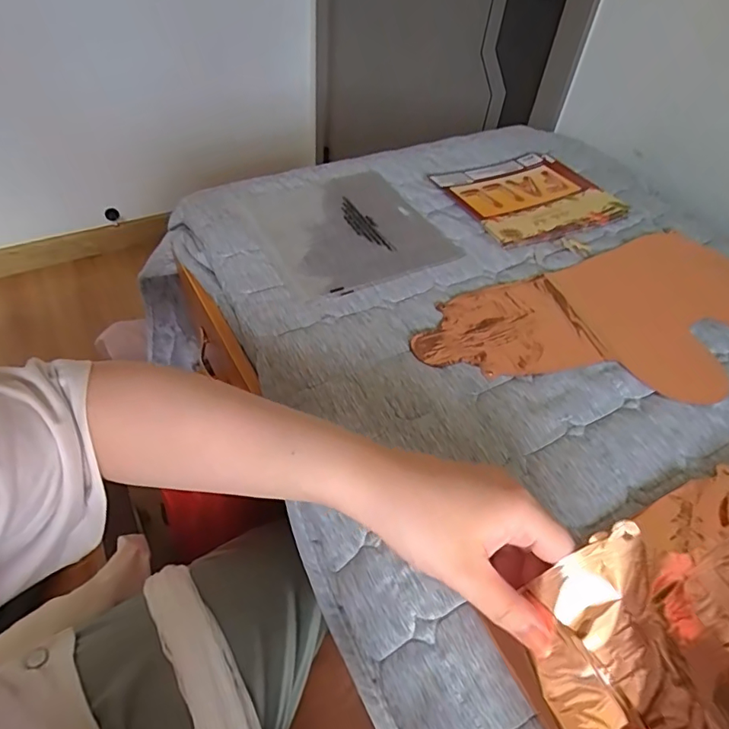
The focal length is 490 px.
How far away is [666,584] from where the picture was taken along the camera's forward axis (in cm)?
24.7

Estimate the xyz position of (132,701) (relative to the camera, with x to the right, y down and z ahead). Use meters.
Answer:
(-0.196, 0.284, 0.415)

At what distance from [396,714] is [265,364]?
0.279 m

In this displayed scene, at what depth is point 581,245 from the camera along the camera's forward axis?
582mm

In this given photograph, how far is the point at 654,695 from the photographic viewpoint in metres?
0.242

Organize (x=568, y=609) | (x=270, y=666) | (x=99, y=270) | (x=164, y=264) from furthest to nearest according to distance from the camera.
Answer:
(x=99, y=270), (x=164, y=264), (x=270, y=666), (x=568, y=609)

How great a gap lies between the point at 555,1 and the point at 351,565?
3.291 ft

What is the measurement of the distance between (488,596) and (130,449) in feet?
0.798

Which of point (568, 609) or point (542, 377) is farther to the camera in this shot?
point (542, 377)

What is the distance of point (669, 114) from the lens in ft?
2.878

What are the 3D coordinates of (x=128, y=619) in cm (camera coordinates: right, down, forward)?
(-22.8, 24.6, 47.4)

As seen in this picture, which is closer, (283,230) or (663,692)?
(663,692)

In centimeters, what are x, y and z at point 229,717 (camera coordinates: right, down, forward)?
(-11.7, 30.6, 42.6)

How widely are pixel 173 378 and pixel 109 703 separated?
0.296 metres

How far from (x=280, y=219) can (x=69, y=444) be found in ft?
1.144

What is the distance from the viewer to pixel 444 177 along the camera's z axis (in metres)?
0.660

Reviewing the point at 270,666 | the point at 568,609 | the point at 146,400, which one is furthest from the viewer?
the point at 270,666

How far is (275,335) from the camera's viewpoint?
1.473 feet

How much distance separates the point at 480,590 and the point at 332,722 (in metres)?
0.364

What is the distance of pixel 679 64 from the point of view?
0.843 metres

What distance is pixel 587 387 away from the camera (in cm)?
43.4

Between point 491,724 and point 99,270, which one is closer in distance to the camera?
point 491,724

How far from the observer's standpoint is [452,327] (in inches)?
18.43
